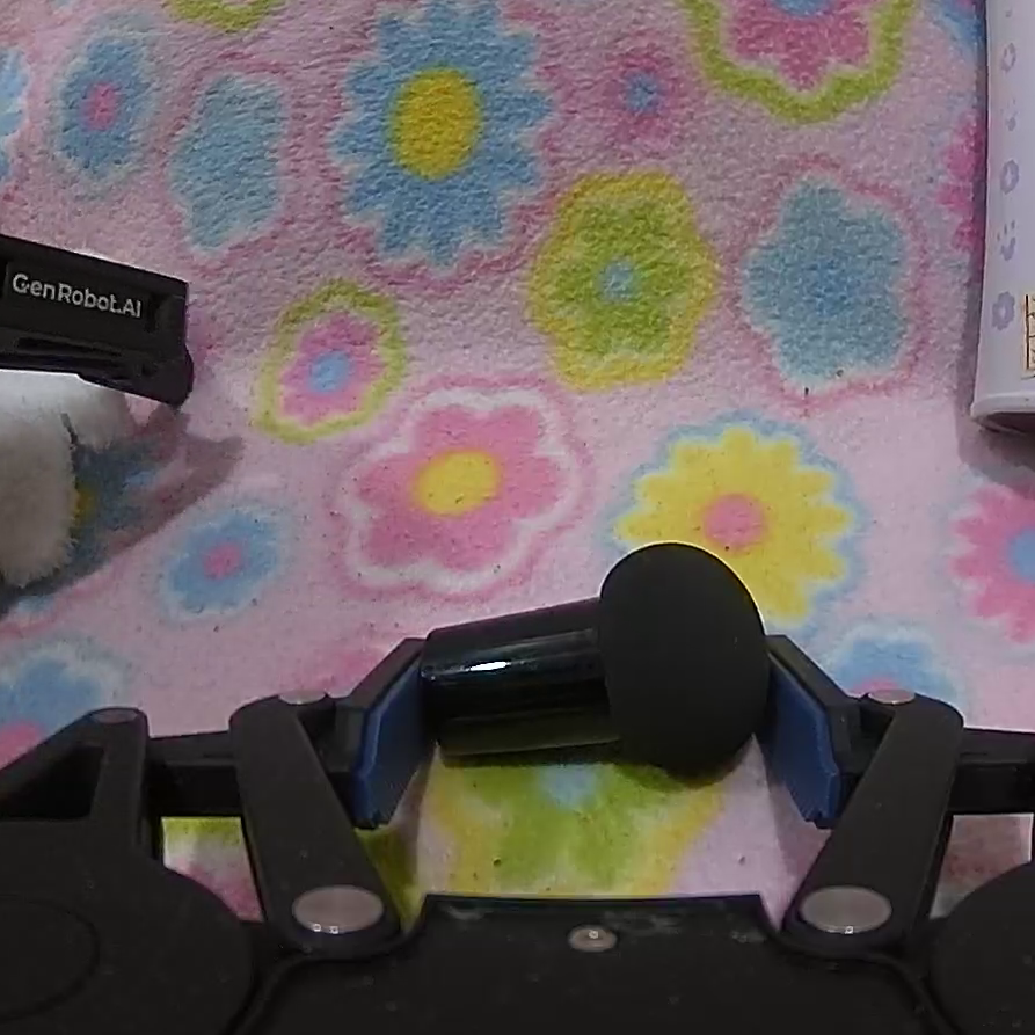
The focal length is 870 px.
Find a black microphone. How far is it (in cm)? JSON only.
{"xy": [655, 672], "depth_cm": 11.8}
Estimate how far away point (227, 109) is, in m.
0.230
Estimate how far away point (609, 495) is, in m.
0.201
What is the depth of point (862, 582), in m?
0.174
